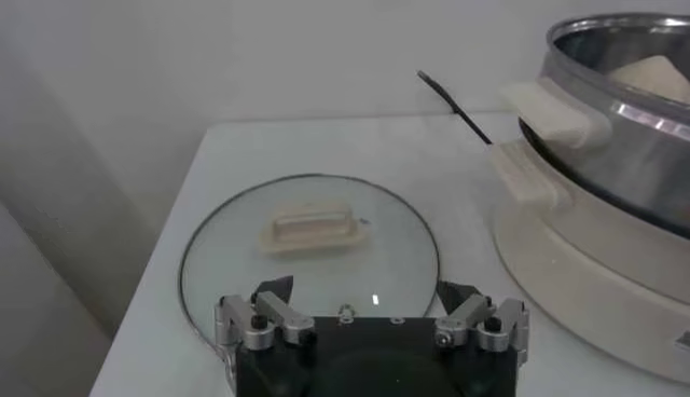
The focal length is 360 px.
<question>How far do you reckon the spot at (246, 131) is from the pale handle near (309, 229), in centimeters?</question>
<answer>30.4 cm.</answer>
<question>Looking at this photo, is the spot at (40, 317) or the spot at (497, 281) farther from where the picture was taken?</question>
<answer>The spot at (40, 317).</answer>
<question>What's the extra depth of the spot at (246, 131) beyond the spot at (546, 200), in centimeters?</question>
<answer>32.1 cm.</answer>
<question>How far away does the pale handle near (309, 229) sit from the point where this was shot, in centimeters?</question>
<answer>36.3 cm.</answer>
<question>Distance between the spot at (381, 276) and the spot at (497, 281) please
I need it in centimeters.</question>
<answer>12.1 cm.</answer>
<question>From this vantage point, how far off is the spot at (381, 276), in centimeters?</question>
<answer>36.2 cm.</answer>
